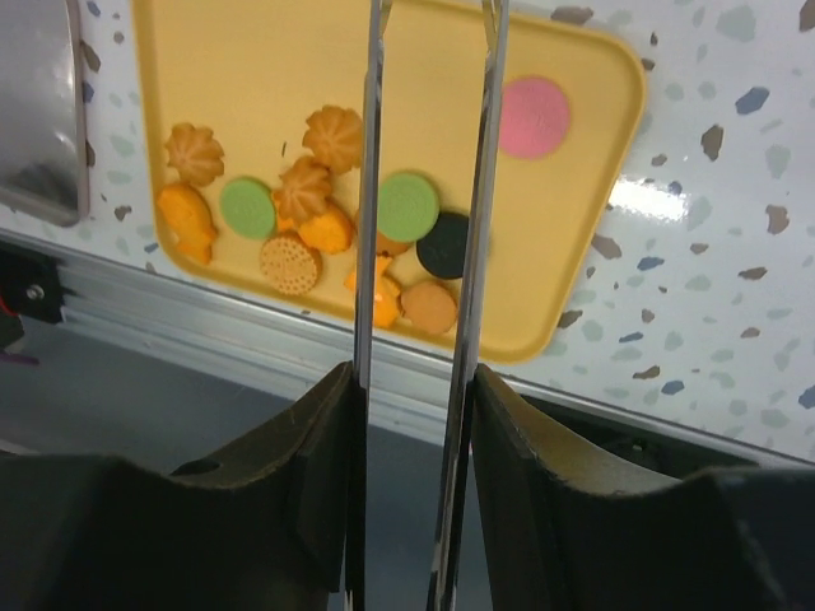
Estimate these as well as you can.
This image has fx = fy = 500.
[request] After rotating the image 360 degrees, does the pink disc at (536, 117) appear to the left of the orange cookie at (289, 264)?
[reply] no
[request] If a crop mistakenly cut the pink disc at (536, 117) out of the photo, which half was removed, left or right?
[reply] right
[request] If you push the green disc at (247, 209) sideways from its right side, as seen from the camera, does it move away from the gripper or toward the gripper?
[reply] away from the gripper
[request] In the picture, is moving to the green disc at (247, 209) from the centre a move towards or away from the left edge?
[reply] towards
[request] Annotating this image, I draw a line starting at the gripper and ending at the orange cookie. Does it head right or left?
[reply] left
